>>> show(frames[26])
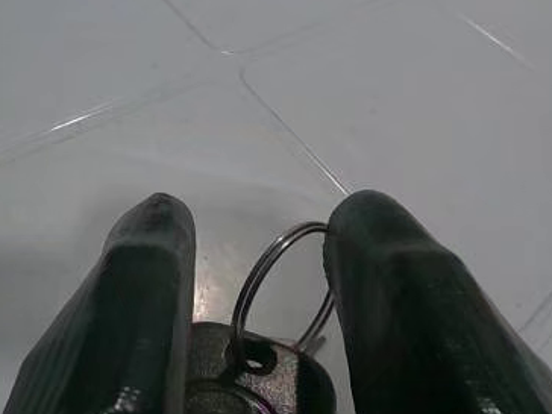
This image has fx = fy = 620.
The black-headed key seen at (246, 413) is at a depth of ten centimetres.
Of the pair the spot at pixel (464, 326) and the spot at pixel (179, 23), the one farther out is the spot at pixel (179, 23).
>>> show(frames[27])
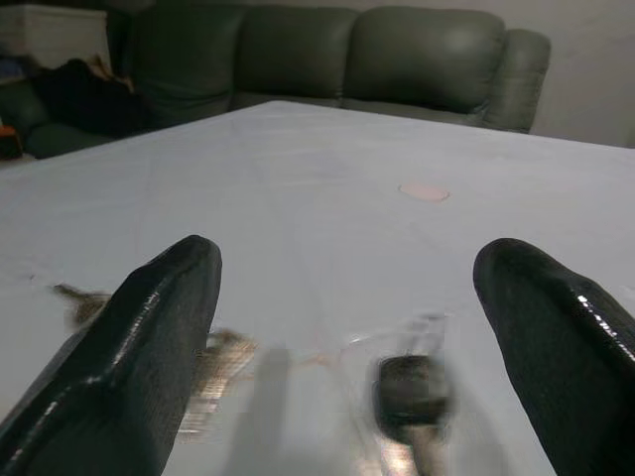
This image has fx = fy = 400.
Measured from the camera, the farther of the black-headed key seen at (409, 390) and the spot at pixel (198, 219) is the spot at pixel (198, 219).
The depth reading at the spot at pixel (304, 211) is thirty-six centimetres.
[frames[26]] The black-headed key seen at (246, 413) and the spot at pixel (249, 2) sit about fifteen centimetres from each other.
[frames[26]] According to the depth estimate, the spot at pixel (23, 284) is eleven centimetres from the camera.
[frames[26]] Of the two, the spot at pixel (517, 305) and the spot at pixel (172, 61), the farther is the spot at pixel (172, 61).
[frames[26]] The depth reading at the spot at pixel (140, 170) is fourteen centimetres.
